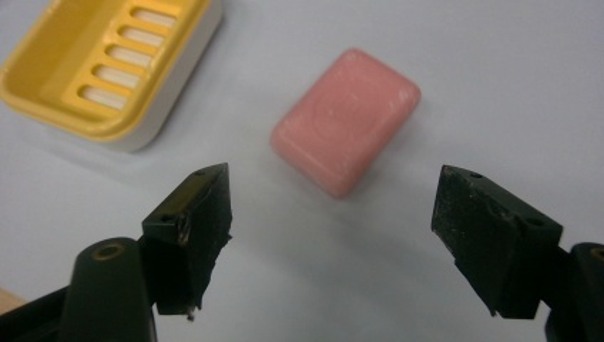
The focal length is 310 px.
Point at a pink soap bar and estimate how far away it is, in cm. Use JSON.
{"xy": [332, 134], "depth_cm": 16.3}
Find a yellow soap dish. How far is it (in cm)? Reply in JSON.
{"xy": [94, 71], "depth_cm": 20.5}
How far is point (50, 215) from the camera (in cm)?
19.1
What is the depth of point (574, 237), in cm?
16.8
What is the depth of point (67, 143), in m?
0.206
